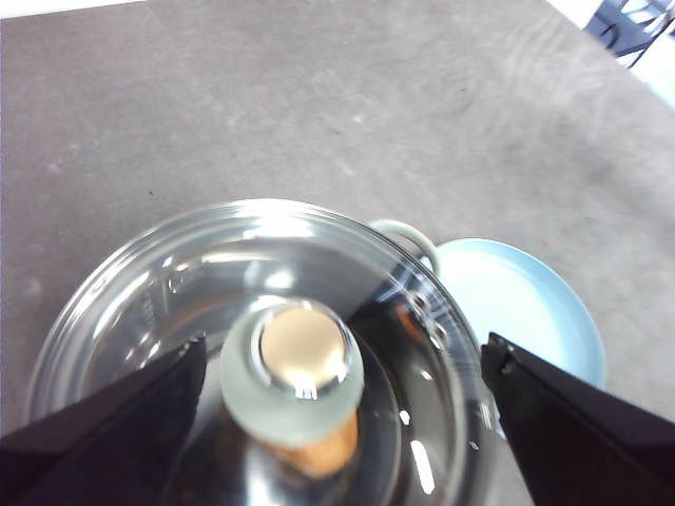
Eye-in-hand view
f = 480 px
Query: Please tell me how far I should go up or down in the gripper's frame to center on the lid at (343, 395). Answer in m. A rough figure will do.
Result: The gripper should go 0.07m down.
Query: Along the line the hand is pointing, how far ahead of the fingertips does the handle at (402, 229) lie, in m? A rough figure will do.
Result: About 0.23m, forward only.
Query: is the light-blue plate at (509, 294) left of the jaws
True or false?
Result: false
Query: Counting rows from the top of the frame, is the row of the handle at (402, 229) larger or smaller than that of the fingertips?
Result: The row number is smaller for the handle at (402, 229).
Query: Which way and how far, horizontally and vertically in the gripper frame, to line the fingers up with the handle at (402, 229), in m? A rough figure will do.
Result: You'd move 0.04m right and 0.04m down.
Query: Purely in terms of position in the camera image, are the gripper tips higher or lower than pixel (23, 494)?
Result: In the camera image, the gripper tips appear higher than pixel (23, 494).
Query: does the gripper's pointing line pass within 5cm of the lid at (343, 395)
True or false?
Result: false
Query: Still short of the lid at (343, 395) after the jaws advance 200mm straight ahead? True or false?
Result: false
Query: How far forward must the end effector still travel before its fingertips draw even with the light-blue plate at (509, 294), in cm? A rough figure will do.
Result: I'd say 34cm.
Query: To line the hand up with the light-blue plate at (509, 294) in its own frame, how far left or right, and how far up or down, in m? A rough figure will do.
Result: Go 0.17m right and 0.15m down.
